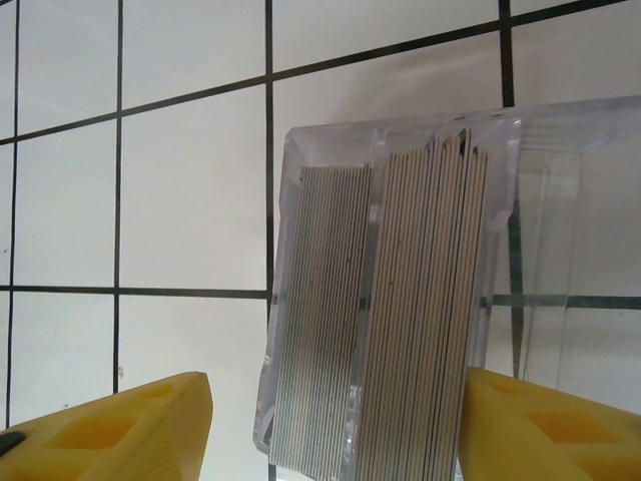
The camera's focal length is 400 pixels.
Which sits in front relative to the camera, the surface at (396, 109) or the surface at (194, 264)?
=> The surface at (396, 109)
Quick one: how much further out is the surface at (148, 355) than the surface at (526, 330)?
=> 7.1 centimeters
So which is further, the surface at (203, 128) or the surface at (347, 135)?
=> The surface at (203, 128)
